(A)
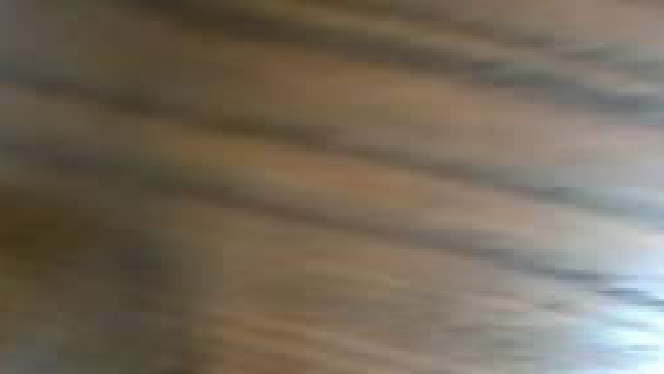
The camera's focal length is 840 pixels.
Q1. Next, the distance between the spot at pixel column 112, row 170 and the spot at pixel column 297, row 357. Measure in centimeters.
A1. 3.1

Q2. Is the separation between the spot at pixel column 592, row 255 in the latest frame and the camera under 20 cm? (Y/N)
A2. Y

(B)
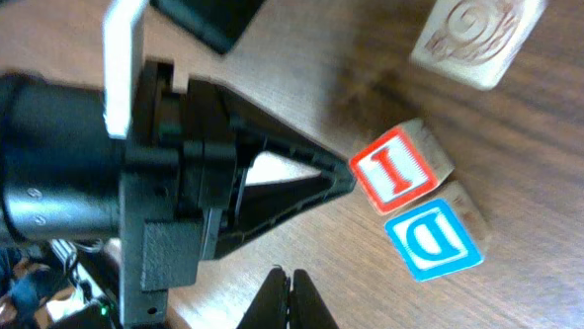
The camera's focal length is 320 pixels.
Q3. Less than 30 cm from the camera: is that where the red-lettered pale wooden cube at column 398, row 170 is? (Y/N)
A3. Y

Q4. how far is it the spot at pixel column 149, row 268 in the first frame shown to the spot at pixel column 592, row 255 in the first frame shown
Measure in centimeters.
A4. 4.9

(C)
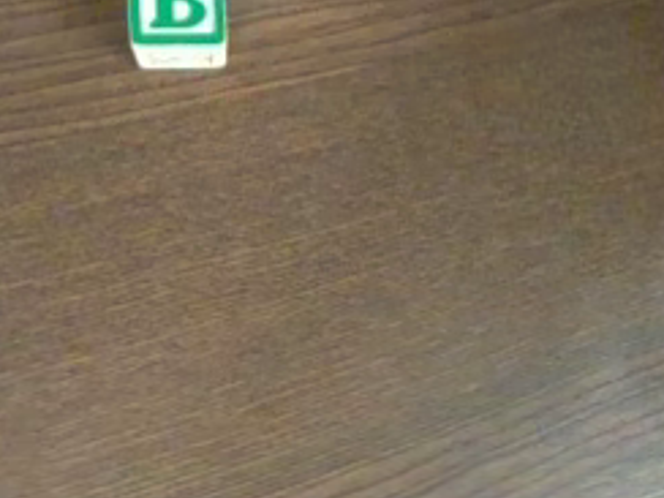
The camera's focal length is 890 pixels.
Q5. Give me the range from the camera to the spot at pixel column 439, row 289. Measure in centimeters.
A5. 31.6

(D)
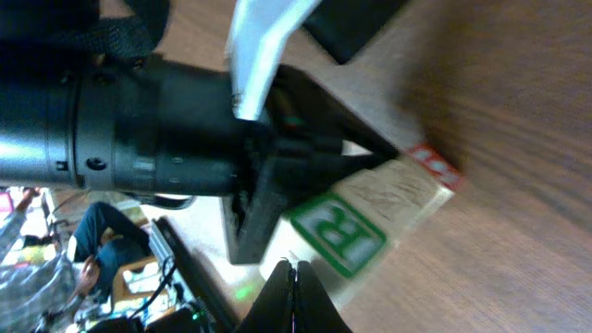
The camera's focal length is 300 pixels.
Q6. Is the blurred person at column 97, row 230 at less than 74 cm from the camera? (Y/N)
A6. N

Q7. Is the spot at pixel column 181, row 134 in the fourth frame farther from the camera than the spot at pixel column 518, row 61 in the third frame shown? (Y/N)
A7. N

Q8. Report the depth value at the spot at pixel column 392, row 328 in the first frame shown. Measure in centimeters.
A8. 9.8

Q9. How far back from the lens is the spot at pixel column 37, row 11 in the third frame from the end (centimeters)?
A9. 39.3

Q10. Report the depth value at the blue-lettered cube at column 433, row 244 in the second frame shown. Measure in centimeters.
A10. 13.0

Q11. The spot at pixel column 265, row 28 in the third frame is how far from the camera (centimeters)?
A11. 31.1

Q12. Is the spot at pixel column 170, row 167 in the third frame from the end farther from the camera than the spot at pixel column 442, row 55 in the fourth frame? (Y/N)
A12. N

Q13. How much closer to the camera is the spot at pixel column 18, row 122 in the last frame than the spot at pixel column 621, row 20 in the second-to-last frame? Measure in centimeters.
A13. 23.3

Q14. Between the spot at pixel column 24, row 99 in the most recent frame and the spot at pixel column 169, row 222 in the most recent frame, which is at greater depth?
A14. spot at pixel column 169, row 222 in the most recent frame

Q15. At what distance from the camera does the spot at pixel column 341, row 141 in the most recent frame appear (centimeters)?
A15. 11.1

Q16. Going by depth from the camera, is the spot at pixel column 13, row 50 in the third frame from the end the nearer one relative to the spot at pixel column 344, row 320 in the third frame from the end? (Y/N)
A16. N

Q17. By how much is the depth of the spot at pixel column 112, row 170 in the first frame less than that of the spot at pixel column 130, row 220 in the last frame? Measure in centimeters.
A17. 134.8

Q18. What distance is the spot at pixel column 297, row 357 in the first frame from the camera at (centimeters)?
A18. 10.1

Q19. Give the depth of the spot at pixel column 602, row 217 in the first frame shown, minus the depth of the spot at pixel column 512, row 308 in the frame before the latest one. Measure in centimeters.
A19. -23.0

